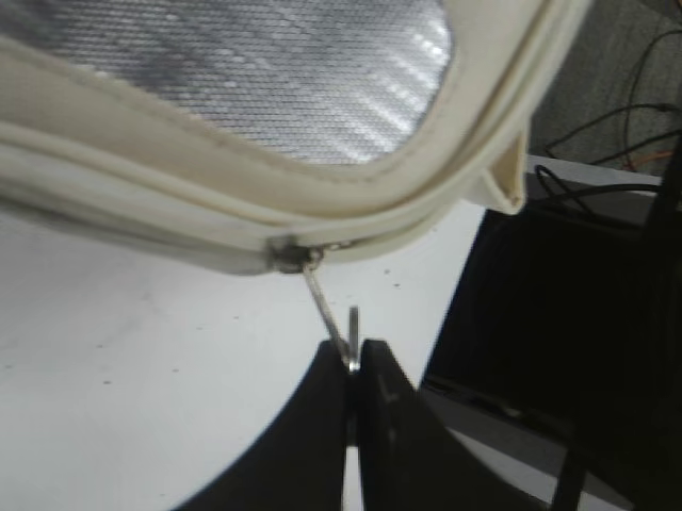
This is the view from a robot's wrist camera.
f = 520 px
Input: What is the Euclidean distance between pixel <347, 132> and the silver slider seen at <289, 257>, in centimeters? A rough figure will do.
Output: approx. 3 centimeters
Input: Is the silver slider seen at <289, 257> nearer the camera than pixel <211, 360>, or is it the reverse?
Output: the silver slider seen at <289, 257>
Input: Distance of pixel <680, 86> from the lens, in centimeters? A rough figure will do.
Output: approx. 129 centimeters
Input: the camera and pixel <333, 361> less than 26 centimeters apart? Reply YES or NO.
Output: YES
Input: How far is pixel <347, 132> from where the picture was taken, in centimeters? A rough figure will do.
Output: approx. 11 centimeters
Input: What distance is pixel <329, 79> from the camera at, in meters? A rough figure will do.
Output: approx. 0.11 meters
